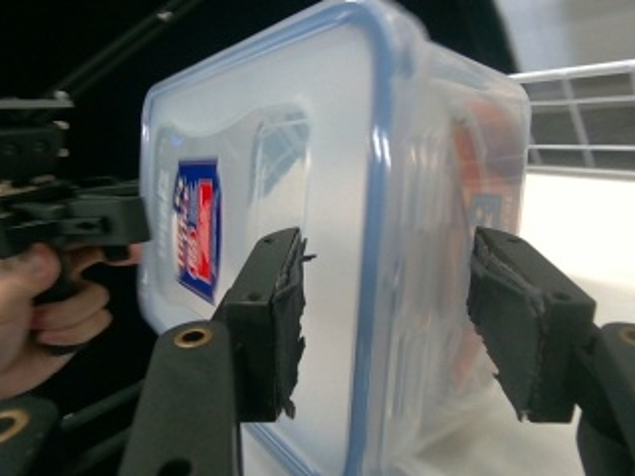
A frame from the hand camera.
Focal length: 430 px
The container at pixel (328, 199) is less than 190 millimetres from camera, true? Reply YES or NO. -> YES.
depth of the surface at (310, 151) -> 116 millimetres.
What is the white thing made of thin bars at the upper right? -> A wire rack
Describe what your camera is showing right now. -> A clear plastic box with a blue-edged lid and something reddish inside sits between my dark gripper jaws, with a hand holding a black device on the left and a white wire rack in the background.
